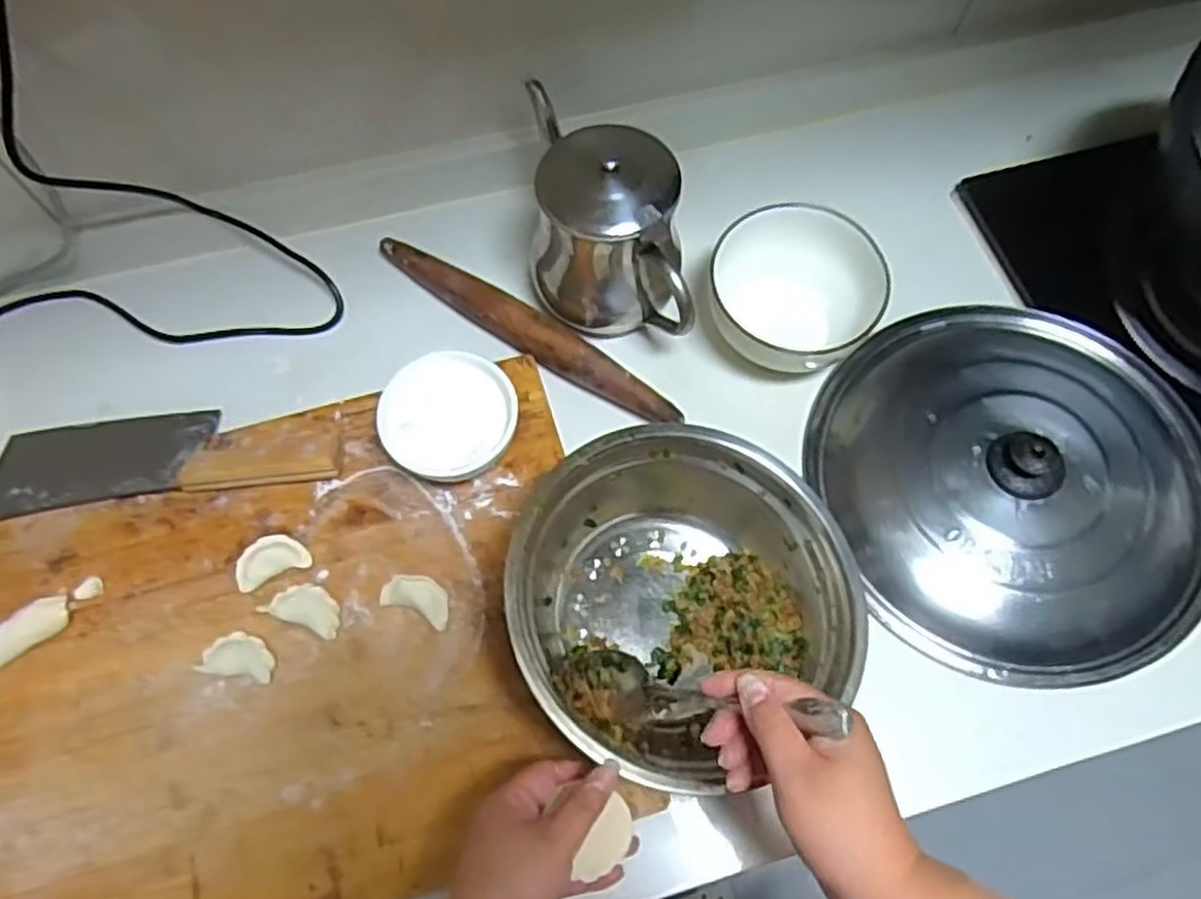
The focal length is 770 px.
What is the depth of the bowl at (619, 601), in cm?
51.0
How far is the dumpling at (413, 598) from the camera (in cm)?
53.8
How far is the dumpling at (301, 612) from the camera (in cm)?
53.2
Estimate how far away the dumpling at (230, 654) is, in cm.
52.3
